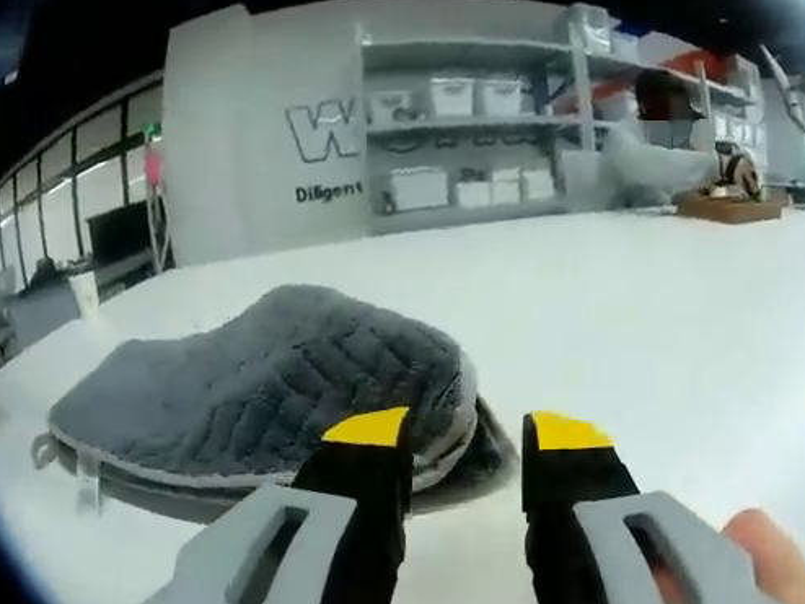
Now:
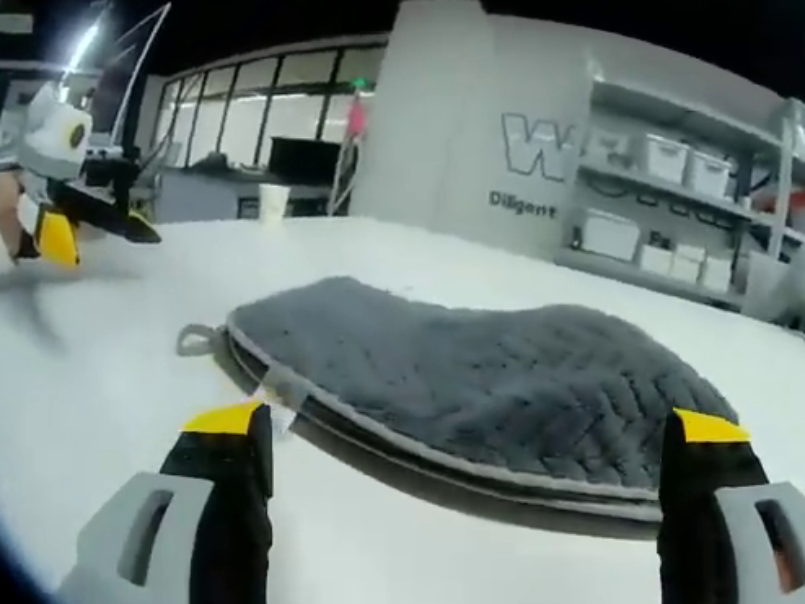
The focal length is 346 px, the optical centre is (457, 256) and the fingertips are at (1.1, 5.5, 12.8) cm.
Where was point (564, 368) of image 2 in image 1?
[257, 361]
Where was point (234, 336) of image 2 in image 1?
[53, 433]
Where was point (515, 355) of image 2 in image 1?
[233, 362]
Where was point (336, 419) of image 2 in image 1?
[118, 472]
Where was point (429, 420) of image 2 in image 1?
[165, 449]
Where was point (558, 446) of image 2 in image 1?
[247, 443]
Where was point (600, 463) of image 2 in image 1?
[295, 447]
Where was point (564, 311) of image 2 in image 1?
[269, 300]
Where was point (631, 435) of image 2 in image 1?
[323, 409]
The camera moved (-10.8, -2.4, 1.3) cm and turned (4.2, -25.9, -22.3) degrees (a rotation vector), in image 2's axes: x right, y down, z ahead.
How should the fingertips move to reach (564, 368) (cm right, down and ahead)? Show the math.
Same point in image 1: (257, 361)
Lens distortion: too large to triangulate
Depth ≈ 18.4 cm
Right of the camera ≈ 6.1 cm
Down from the camera ≈ 6.4 cm
Offset = (right, down, depth) − fingertips = (6.1, 6.4, 18.4) − (1.1, 5.5, 12.8) = (5.0, 0.9, 5.6) cm
Between the fingers? no
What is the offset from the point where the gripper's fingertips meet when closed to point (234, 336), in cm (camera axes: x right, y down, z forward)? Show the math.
Same point in image 1: (53, 433)
Lens distortion: too large to triangulate
Depth ≈ 18.5 cm
Right of the camera ≈ -14.4 cm
Down from the camera ≈ 5.1 cm
Offset = (right, down, depth) − fingertips = (-14.4, 5.1, 18.5) − (1.1, 5.5, 12.8) = (-15.5, -0.4, 5.7) cm
Between the fingers? no
